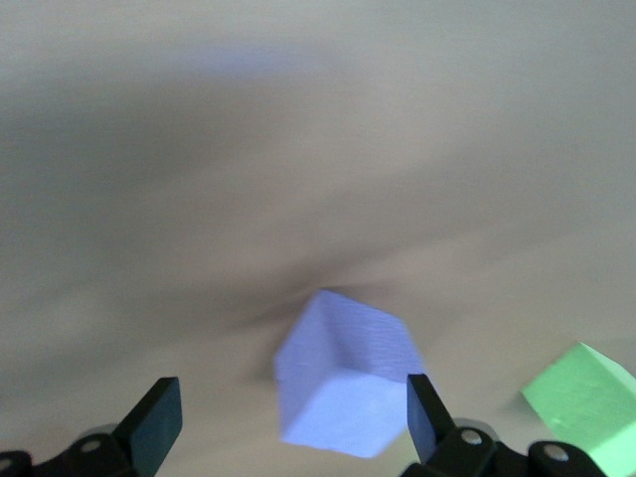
The lateral shift required before the jaws line up with the green cube at pixel (x=587, y=402) is 19.7 centimeters to the right.
Compared with the jaws, the loose purple block at pixel (x=343, y=383) is off to the right.
Along the tool axis, the loose purple block at pixel (x=343, y=383) sits beyond the tool tip by 1.4 centimeters.
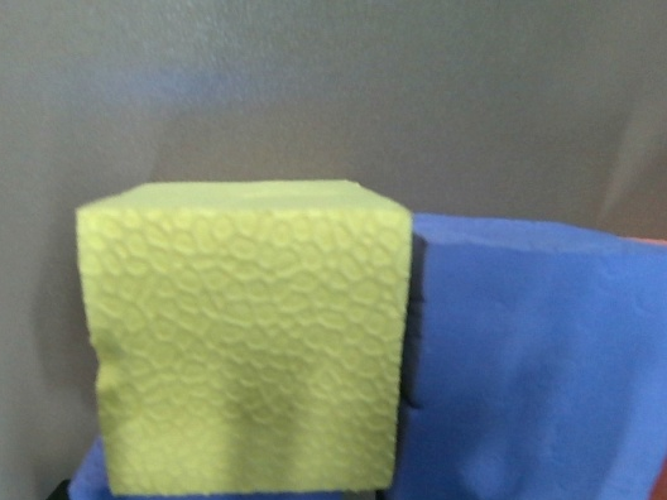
The lateral shift required before the jaws line up with the yellow block is 0.6 centimeters to the right.
